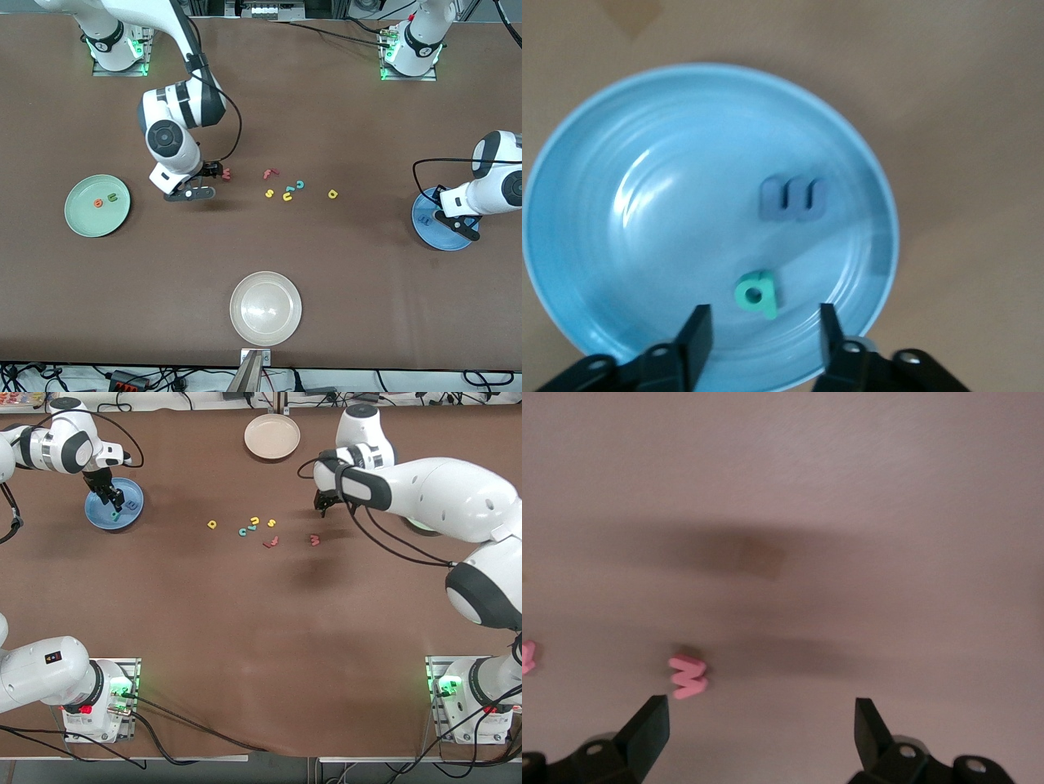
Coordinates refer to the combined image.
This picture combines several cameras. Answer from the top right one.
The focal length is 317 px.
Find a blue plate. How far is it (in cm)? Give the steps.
Position in the image: (587, 245)
Edge pixels: (533, 165), (891, 286)
Size in pixels = √((891 - 533)² + (286 - 165)²) = 378 px
Physical size ≈ 19.4 cm
Depth = focal length × physical size / size in pixels = 317 × 19.4 / 378 = 16.3 cm
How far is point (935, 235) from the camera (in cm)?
20.0
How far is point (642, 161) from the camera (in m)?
0.170
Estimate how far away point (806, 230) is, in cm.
18.6
